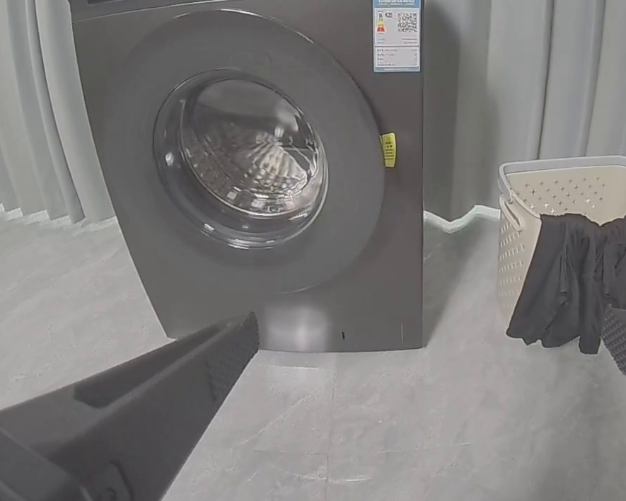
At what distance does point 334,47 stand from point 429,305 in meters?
0.675

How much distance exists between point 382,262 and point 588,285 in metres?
0.372

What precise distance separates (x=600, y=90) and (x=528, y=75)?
31.1 cm

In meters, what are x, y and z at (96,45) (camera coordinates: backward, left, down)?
(-0.532, 0.382, -0.302)

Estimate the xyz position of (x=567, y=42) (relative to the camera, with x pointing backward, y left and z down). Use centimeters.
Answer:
(-79.1, -74.4, -59.1)

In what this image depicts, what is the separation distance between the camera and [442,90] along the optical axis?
0.945 metres

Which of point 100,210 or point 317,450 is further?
point 100,210

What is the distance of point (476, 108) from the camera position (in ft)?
3.176

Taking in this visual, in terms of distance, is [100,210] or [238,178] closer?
[238,178]

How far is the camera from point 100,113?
60.4 centimetres

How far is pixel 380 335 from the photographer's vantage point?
0.777 meters

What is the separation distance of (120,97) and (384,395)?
2.326 feet

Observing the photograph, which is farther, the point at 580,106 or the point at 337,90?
the point at 580,106

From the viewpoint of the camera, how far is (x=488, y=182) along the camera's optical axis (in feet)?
3.727

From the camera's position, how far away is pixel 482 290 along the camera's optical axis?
91.5 centimetres

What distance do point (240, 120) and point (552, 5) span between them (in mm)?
923

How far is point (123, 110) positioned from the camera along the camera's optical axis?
559 mm

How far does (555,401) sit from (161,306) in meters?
0.832

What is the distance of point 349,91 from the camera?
452 millimetres

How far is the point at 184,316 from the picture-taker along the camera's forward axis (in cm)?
85.4

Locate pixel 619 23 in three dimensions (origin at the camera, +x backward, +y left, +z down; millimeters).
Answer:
(-712, -924, -655)

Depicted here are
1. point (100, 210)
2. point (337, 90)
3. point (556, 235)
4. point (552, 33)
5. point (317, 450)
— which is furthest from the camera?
point (100, 210)

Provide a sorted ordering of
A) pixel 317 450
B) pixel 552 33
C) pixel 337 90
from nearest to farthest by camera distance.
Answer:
pixel 337 90 → pixel 317 450 → pixel 552 33
